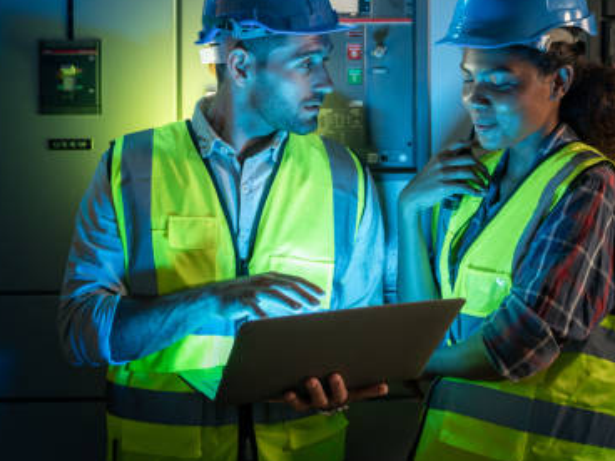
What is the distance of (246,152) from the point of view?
174 centimetres

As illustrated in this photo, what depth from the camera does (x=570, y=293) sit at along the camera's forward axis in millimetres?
1410

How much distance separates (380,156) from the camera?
7.32 feet

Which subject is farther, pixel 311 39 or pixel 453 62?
pixel 453 62

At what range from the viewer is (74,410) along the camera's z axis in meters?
2.32

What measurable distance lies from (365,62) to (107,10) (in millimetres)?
804

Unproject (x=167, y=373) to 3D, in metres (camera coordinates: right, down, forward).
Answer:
(-0.32, 0.32, 1.70)

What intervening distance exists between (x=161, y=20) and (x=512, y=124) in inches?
46.4

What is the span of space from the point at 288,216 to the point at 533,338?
62cm

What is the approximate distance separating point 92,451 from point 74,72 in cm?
117

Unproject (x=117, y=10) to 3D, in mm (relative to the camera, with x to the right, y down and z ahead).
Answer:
(-579, -674, 2235)

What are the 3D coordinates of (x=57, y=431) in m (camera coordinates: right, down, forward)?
(-0.77, 0.62, 2.33)

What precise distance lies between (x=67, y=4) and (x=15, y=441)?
4.45 feet

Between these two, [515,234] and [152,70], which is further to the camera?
[152,70]

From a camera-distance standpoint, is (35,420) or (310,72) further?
(35,420)

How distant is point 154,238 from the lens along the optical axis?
1.66m

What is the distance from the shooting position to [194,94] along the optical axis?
7.34 feet

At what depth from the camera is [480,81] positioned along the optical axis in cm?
161

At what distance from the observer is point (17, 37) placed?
2262 mm

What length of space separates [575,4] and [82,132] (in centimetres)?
148

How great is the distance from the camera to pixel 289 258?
1.68m
